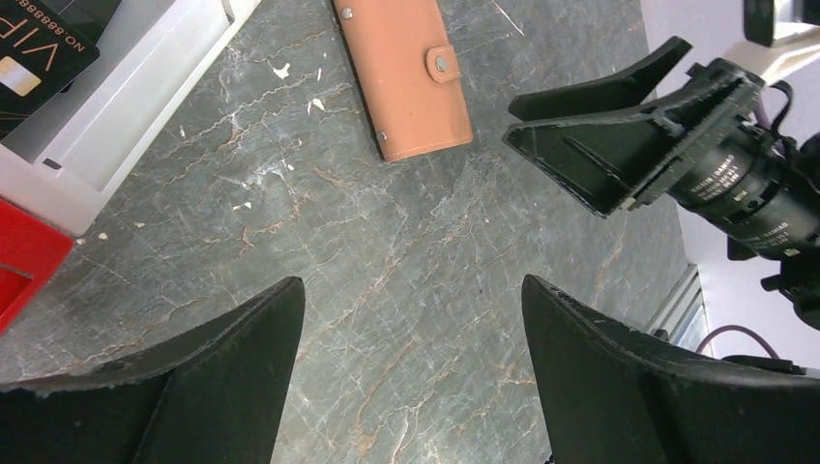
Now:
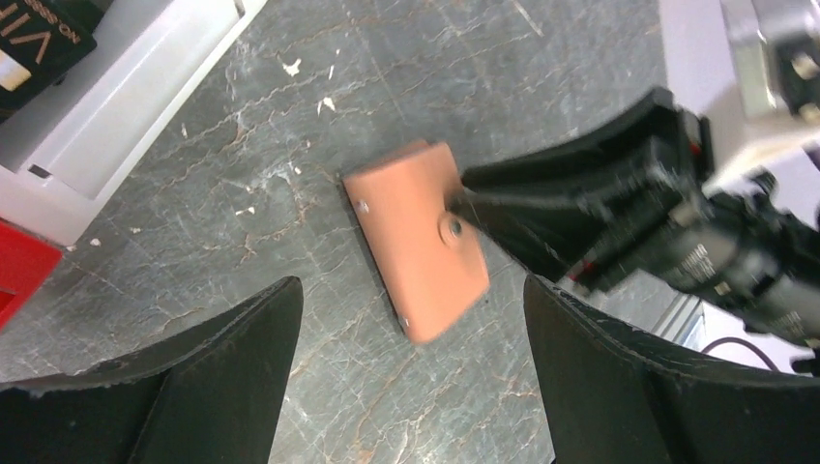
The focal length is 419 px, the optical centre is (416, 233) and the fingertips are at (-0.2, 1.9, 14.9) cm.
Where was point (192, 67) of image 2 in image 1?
[187, 70]
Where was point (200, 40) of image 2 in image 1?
[194, 45]
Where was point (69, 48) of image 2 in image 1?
[75, 57]
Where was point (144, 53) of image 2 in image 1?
[142, 58]
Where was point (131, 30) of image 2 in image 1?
[129, 39]
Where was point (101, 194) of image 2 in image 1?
[107, 187]
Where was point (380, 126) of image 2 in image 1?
[368, 124]
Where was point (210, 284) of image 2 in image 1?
[211, 275]
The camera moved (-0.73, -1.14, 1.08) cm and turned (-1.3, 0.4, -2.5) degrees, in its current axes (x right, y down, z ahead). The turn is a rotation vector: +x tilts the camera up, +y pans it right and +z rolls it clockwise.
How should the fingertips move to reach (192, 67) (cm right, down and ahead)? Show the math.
Same point in image 1: (187, 70)
Lens distortion: small
Without the rotation = (187, 70) rotated by (1.3, -0.4, 2.5) degrees = (189, 48)
Shift in y = 48 − 67 = -19 px
Pixels from centre = 48 − 233 = -185 px
Depth = (focal length × move down − pixels from centre × move ahead) ÷ shift = (419 × (-1.14) − (-185) × 1.08) ÷ (-19) = (-477.66 − (-199.8)) ÷ (-19) = -277.86 ÷ (-19) = 14.6 cm
Right of the camera = (x − centre x) × depth ÷ focal length = (192 − 416) × 14.6 ÷ 419 = -7.8 cm
Down from the camera = (y − centre y) × depth ÷ focal length = (67 − 233) × 14.6 ÷ 419 = -5.8 cm
From the fingertips = (right, down, depth) − fingertips = (-7.8, -5.8, 14.6) − (-0.2, 1.9, 14.9) = (-7.6, -7.7, -0.3) cm
Between the fingers? no
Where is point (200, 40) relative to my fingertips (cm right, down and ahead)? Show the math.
Same point in image 1: (194, 45)
Lens distortion: small
Without the rotation = (194, 45) rotated by (1.3, -0.4, 2.5) degrees = (197, 23)
Shift in y = 23 − 40 = -17 px
Pixels from centre = 23 − 233 = -210 px
Depth = (focal length × move down − pixels from centre × move ahead) ÷ shift = (419 × (-1.14) − (-210) × 1.08) ÷ (-17) = (-477.66 − (-226.8)) ÷ (-17) = -250.86 ÷ (-17) = 14.8 cm
Right of the camera = (x − centre x) × depth ÷ focal length = (200 − 416) × 14.8 ÷ 419 = -7.6 cm
Down from the camera = (y − centre y) × depth ÷ focal length = (40 − 233) × 14.8 ÷ 419 = -6.8 cm
From the fingertips = (right, down, depth) − fingertips = (-7.6, -6.8, 14.8) − (-0.2, 1.9, 14.9) = (-7.4, -8.7, -0.1) cm
Between the fingers? no
